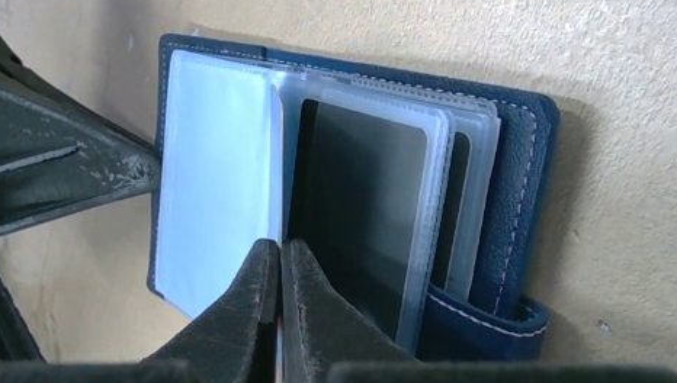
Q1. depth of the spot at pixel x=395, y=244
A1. In camera coordinates, the spot at pixel x=395, y=244 has a depth of 5.8 inches.

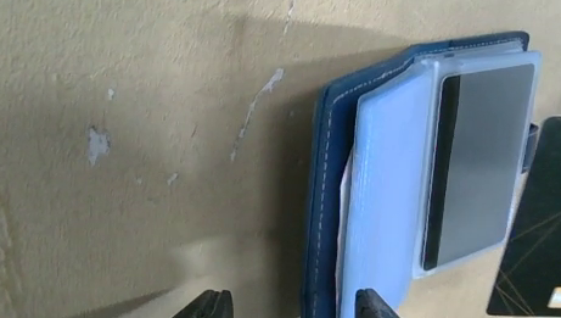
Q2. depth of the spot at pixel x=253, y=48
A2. In camera coordinates, the spot at pixel x=253, y=48 has a depth of 5.9 inches.

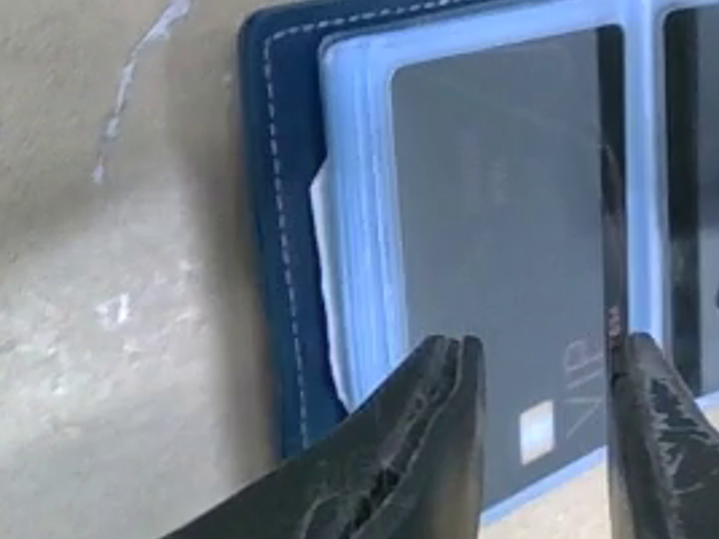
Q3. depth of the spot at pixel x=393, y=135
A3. In camera coordinates, the spot at pixel x=393, y=135 has a depth of 7.3 inches.

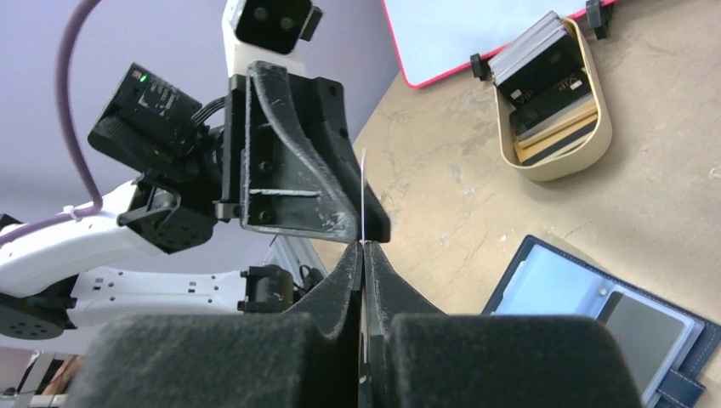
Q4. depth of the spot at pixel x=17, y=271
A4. In camera coordinates, the spot at pixel x=17, y=271 has a depth of 14.1 inches.

